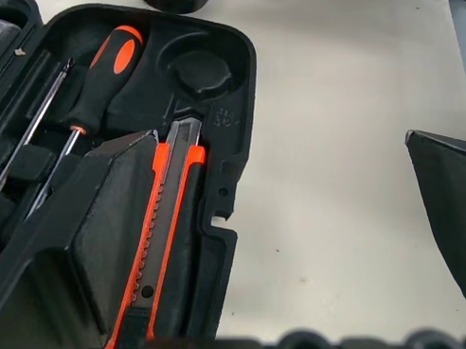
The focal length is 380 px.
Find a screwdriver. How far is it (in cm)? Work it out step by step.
Location: (115, 61)
Edges: (67, 116), (96, 132)
Apparent span = √((96 - 67)² + (132 - 116)²) = 33 px
Actual span ≈ 1.9 cm
Distance = focal length · actual span / apparent span = 380 · 1.9 / 33 = 21.9 cm
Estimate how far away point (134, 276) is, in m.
0.161
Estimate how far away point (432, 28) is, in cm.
30.7
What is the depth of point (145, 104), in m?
0.216
